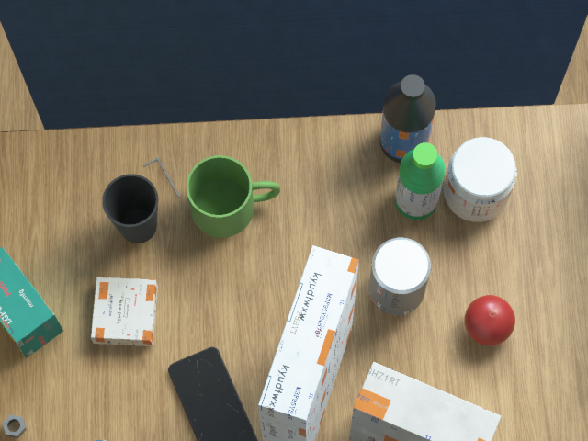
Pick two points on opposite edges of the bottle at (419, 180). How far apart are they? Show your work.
Physical size ≈ 5.6 cm
Edges: (397, 176), (441, 185)
Size in pixels = √((441 − 397)² + (185 − 176)²) = 45 px
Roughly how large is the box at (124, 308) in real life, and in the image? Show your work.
Physical size ≈ 8.6 cm
Edges: (121, 344), (127, 278)
Size in pixels = √((127 − 121)² + (344 − 278)²) = 66 px
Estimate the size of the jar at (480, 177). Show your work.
Physical size ≈ 11.9 cm
Edges: (466, 220), (493, 138)
Size in pixels = √((493 − 466)² + (220 − 138)²) = 86 px
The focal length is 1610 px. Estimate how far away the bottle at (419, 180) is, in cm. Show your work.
Distance from the camera = focal length × physical size / size in pixels = 1610 × 5.6 / 45 = 200.4 cm
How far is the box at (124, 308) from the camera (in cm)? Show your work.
Distance from the camera = focal length × physical size / size in pixels = 1610 × 8.6 / 66 = 209.8 cm
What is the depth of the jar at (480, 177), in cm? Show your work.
Distance from the camera = focal length × physical size / size in pixels = 1610 × 11.9 / 86 = 222.8 cm
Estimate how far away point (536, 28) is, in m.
2.650
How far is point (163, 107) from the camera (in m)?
2.890
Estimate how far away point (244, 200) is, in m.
2.154
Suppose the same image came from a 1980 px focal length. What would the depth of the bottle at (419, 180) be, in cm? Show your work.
Distance from the camera = focal length × physical size / size in pixels = 1980 × 5.6 / 45 = 246.4 cm
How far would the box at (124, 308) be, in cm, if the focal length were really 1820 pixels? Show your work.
Distance from the camera = focal length × physical size / size in pixels = 1820 × 8.6 / 66 = 237.2 cm
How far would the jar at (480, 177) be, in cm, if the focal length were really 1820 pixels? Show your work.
Distance from the camera = focal length × physical size / size in pixels = 1820 × 11.9 / 86 = 251.8 cm
